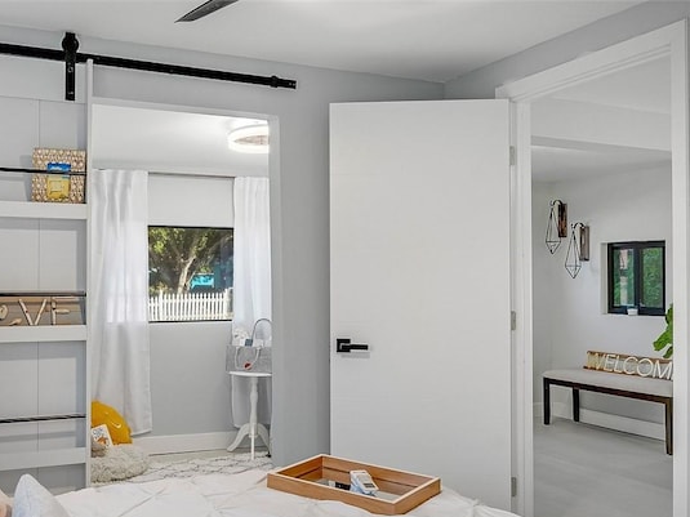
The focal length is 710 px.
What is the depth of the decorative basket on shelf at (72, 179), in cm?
327.5
